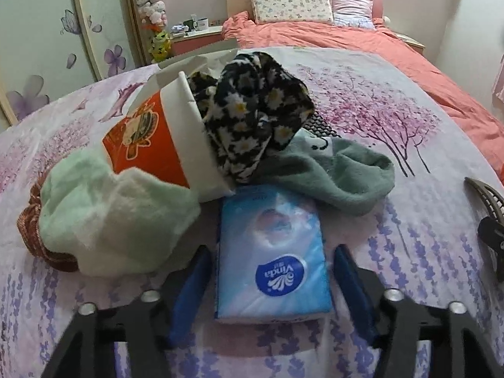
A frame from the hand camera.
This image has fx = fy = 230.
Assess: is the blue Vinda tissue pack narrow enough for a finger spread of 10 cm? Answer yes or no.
Yes.
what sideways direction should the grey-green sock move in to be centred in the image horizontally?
Left.
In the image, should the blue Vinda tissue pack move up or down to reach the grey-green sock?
Up.
